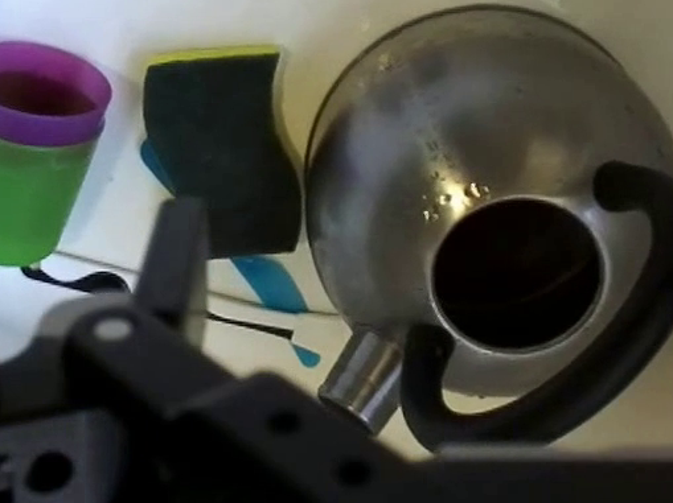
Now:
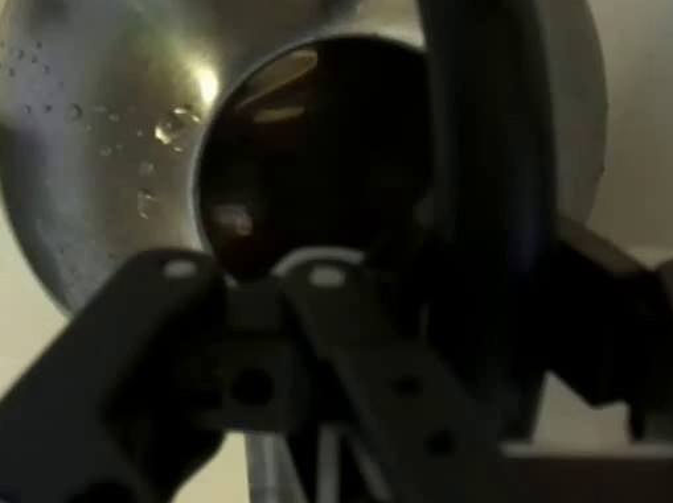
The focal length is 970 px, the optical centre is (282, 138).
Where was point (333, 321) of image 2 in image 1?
on the gripper
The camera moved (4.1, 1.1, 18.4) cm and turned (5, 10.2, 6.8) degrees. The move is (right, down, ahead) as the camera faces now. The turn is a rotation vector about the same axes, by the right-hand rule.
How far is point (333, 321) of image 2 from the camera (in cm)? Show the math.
In image 1: it moves with the camera, so can't triangulate
Estimated depth ≈ 11.5 cm
